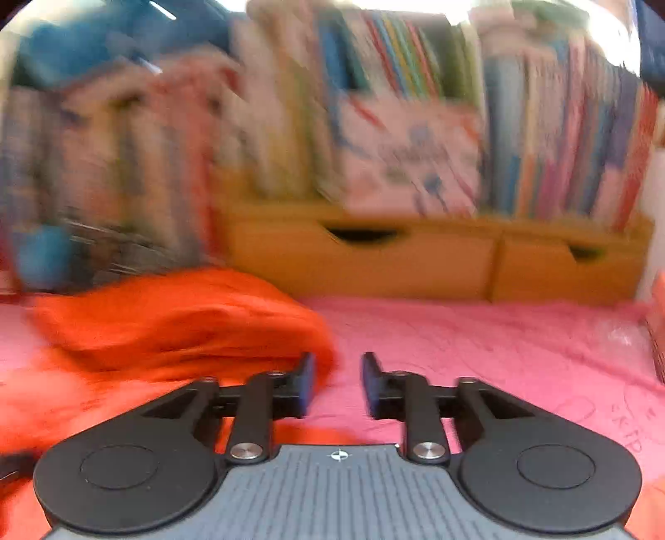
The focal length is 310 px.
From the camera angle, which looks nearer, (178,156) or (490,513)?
(490,513)

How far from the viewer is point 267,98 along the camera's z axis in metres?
0.257

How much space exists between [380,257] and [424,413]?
0.222 meters

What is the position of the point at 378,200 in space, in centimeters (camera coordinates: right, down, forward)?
(3.5, -7.8, 26.8)

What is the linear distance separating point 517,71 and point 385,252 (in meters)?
0.240

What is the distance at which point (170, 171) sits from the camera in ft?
1.006

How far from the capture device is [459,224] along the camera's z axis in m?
0.260

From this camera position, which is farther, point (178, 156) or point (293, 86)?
point (178, 156)

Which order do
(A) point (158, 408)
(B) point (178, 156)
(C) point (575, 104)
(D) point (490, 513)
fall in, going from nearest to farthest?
(D) point (490, 513)
(A) point (158, 408)
(C) point (575, 104)
(B) point (178, 156)

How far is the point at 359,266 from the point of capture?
0.293 metres

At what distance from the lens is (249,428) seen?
0.064 metres

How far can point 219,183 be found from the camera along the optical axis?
300 mm

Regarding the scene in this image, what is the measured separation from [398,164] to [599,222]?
0.239 m

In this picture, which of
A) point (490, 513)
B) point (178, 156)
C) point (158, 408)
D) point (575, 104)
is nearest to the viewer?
point (490, 513)

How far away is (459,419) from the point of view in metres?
0.079

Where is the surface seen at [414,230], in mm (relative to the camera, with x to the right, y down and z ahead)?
(67, -51, 271)

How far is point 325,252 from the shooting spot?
0.294 m

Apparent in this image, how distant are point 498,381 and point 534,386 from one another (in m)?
0.029

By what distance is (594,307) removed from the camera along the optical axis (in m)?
0.250

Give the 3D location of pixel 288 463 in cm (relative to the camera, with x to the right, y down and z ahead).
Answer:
(-1.0, 3.5, 5.4)

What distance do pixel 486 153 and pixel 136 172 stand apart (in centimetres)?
39.3

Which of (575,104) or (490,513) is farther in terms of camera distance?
(575,104)

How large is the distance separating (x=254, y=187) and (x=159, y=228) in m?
0.143
